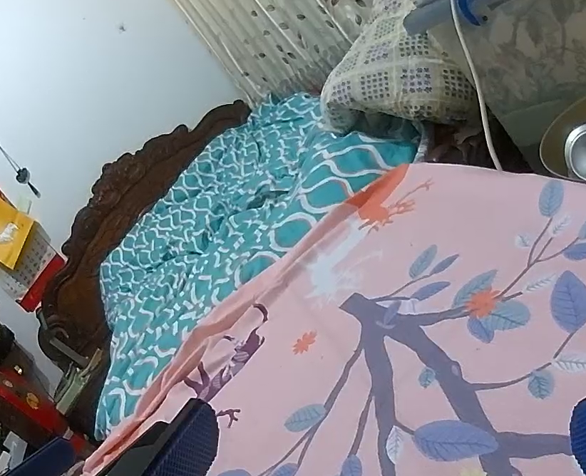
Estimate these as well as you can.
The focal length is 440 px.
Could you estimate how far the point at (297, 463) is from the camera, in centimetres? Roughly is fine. 30 cm
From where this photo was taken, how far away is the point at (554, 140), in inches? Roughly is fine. 16 in
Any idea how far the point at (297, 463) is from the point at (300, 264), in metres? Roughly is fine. 0.37 m
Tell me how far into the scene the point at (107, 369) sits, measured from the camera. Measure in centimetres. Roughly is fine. 194 cm
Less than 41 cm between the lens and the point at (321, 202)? Nope
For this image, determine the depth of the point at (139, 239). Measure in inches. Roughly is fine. 85 in
